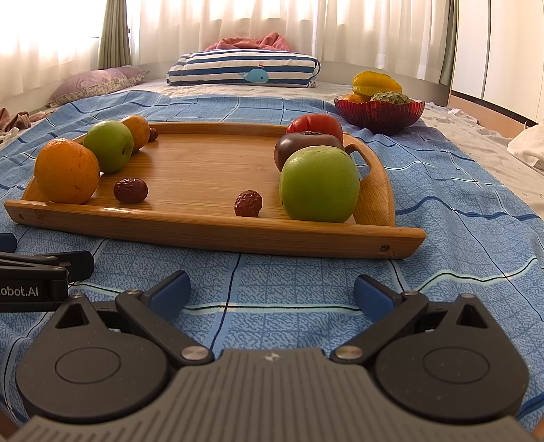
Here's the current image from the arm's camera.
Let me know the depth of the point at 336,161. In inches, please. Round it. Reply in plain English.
Looking through the camera, the point at 336,161 is about 7in away.
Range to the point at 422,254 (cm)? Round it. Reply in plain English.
The point at 422,254 has a depth from the camera of 17cm.
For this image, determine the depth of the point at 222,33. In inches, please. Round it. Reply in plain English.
Measured from the camera, the point at 222,33 is 54in away.
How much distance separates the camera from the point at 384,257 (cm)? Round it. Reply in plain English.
In this image, the depth of the point at 384,257 is roughly 17cm.
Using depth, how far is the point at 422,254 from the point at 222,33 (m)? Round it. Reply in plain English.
The direct distance between the point at 422,254 and the point at 222,33 works out to 1.78m.
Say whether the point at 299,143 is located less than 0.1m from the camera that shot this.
no
